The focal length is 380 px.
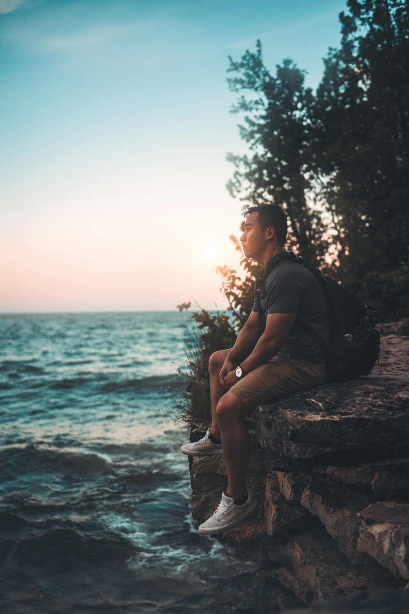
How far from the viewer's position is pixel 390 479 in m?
2.69

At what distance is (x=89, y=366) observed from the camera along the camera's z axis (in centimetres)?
1894

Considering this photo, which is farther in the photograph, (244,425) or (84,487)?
(84,487)

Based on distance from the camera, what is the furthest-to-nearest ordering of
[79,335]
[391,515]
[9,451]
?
[79,335] > [9,451] > [391,515]

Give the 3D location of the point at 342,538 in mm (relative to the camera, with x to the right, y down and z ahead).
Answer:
(1009, 1693, 2793)

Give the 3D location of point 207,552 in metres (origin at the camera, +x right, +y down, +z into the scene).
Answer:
(0.03, 3.19, 4.96)

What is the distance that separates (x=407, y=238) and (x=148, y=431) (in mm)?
7664

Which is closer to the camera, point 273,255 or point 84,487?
point 273,255

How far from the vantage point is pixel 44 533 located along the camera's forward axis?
523cm

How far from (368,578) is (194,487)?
191cm

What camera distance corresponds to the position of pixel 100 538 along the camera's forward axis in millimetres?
5188

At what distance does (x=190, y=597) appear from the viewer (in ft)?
13.3

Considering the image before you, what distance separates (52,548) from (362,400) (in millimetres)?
4480

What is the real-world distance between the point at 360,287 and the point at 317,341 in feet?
23.9

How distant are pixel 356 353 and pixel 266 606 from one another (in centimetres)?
258

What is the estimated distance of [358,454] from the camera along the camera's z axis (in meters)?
2.84

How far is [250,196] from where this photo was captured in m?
13.7

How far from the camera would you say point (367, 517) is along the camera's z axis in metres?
2.49

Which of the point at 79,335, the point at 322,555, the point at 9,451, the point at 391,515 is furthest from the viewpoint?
the point at 79,335

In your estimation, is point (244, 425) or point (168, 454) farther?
point (168, 454)

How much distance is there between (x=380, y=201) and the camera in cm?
939

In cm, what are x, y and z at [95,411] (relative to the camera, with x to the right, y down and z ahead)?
(-323, 309, 1129)

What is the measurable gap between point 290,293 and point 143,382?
12.5m
